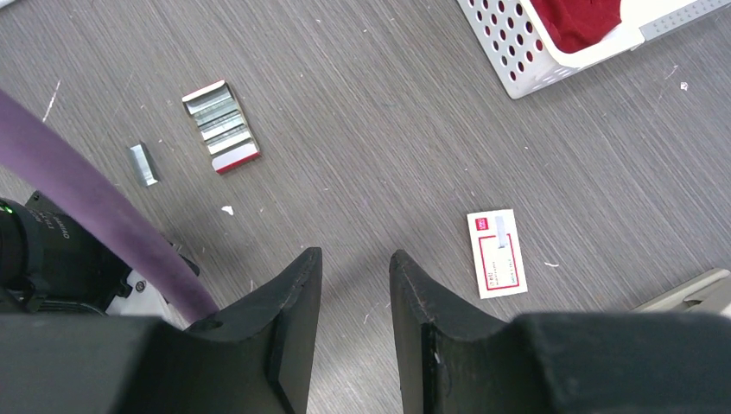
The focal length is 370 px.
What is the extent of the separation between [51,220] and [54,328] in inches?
6.79

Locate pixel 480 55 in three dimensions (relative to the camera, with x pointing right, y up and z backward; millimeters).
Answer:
(103, 135, -335)

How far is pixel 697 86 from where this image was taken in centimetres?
34.3

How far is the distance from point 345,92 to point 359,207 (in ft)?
0.334

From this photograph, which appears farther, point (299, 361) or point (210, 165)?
point (210, 165)

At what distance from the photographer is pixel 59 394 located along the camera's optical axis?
29 millimetres

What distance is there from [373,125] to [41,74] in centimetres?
28.5

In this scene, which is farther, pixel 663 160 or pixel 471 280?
pixel 663 160

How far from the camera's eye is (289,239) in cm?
30.5

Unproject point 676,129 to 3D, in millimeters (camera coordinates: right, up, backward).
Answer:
(279, 70, -335)

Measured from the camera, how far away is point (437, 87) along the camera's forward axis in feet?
1.079

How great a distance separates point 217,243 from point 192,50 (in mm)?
170

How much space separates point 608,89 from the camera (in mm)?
337

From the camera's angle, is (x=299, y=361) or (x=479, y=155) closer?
(x=299, y=361)

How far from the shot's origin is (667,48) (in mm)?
345

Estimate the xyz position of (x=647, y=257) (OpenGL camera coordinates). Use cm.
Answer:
(24.1, -4.4, -31.8)

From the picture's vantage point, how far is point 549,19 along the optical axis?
0.317 metres

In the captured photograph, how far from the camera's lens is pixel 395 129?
32.2 cm

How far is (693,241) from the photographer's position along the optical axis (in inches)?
12.69

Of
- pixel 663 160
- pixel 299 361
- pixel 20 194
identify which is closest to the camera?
pixel 299 361

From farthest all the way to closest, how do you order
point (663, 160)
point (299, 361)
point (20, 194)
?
point (663, 160)
point (20, 194)
point (299, 361)

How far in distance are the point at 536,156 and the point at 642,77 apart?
0.422ft
